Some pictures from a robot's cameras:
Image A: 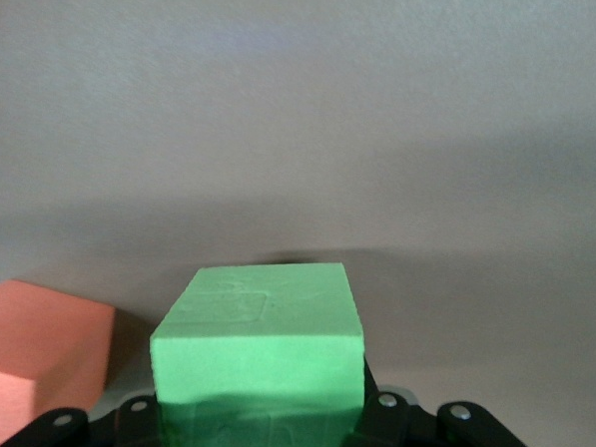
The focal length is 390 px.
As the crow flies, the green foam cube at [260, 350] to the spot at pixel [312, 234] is 9.6 cm.
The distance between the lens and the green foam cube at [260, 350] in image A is 10.1 cm.
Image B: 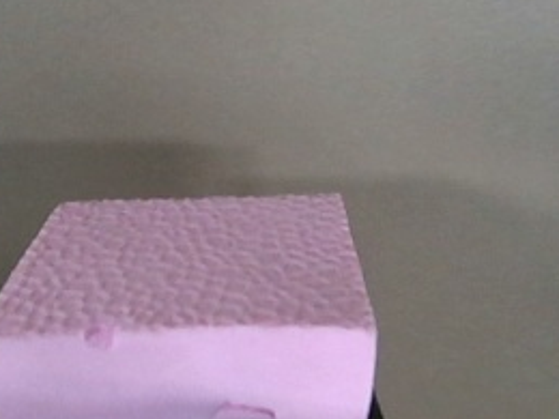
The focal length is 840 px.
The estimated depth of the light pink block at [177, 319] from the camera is 12.2 cm.
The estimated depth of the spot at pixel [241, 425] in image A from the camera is 10.4 cm.
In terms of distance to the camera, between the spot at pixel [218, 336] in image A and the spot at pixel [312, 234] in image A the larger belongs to the spot at pixel [312, 234] in image A.
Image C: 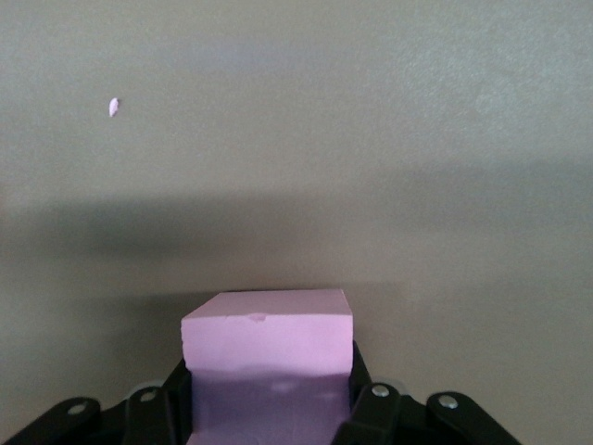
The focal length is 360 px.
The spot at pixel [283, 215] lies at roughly 17.3 cm from the camera.
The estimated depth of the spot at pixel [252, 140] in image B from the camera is 23.3 cm.
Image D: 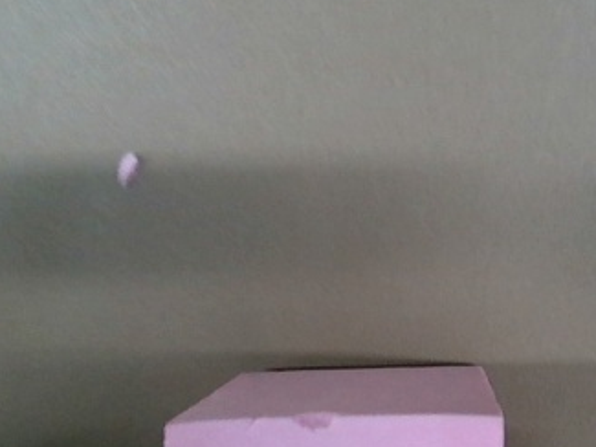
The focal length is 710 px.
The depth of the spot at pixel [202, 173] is 18.7 cm.
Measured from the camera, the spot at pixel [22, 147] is 19.9 cm away.
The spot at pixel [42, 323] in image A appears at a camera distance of 17.8 cm.
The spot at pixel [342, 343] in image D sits 18.5 cm from the camera.
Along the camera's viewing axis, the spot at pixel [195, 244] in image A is 19.6 cm out.
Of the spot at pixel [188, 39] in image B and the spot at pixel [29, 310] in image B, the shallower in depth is the spot at pixel [29, 310] in image B.
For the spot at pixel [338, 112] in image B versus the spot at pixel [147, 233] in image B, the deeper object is the spot at pixel [338, 112] in image B.
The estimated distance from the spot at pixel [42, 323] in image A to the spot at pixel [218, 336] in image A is 12.5 cm.
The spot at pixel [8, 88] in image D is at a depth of 19.7 cm.
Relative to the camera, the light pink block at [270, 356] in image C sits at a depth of 12.5 cm.
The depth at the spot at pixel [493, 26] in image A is 16.0 cm.
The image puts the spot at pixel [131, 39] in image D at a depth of 18.7 cm.
